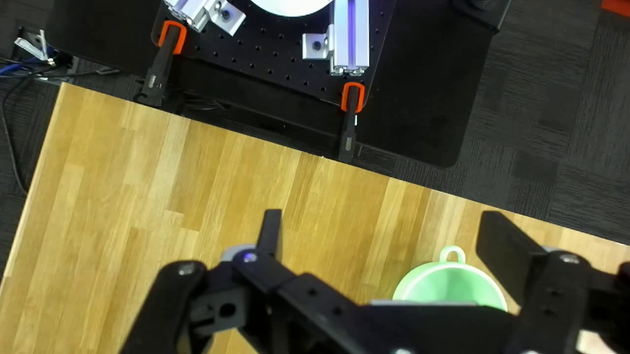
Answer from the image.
- How far from the camera would you say the bowl at column 450, row 285 is? Reply in plain English.
- 545mm.
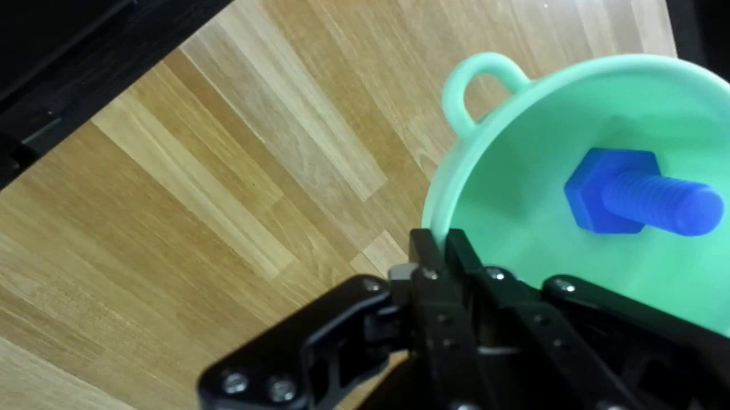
- How far from the camera would you say the green bowl at column 507, row 228 is? Reply in plain English.
- 205mm.
